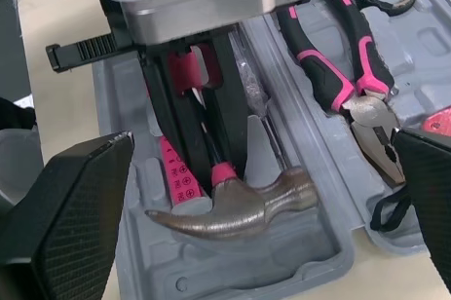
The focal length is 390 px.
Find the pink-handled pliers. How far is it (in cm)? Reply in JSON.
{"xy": [358, 102], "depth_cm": 22.8}
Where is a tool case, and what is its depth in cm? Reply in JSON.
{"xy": [448, 56], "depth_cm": 24.1}
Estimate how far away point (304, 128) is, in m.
0.23
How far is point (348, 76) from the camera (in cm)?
24.8
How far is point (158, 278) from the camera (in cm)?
20.5
